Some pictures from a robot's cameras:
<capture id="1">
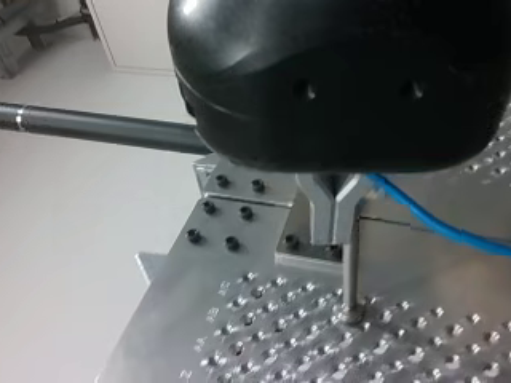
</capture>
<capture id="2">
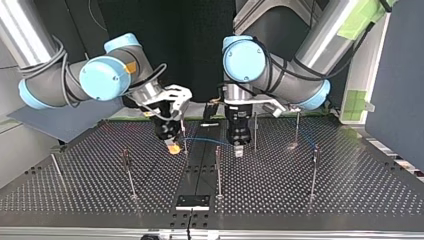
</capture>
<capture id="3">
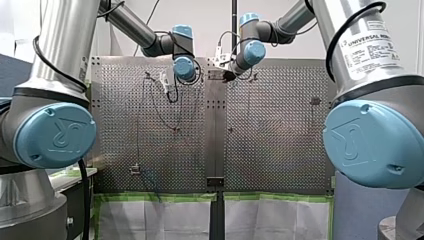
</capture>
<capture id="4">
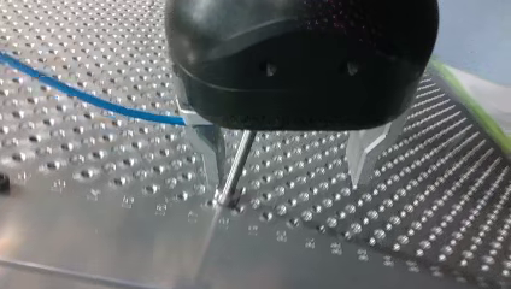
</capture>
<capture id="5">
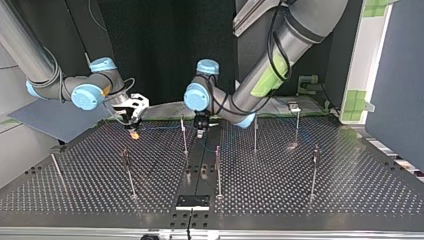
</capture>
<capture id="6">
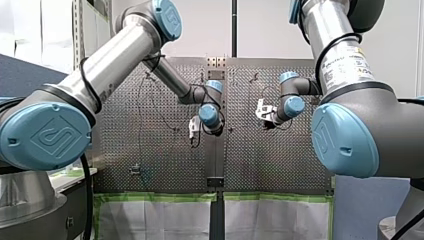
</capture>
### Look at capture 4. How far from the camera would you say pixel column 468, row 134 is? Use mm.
Depth: 510 millimetres.

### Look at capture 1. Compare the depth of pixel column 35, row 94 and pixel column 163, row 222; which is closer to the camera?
pixel column 163, row 222

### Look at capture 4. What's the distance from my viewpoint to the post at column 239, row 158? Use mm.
Looks like 233 millimetres.

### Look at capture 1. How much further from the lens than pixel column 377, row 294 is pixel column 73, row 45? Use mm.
It's 1862 millimetres farther away.

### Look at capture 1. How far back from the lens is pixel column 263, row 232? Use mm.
351 millimetres.

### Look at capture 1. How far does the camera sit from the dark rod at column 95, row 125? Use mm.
Roughly 525 millimetres.

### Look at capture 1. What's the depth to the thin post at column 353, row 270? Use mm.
Somewhere near 267 millimetres.

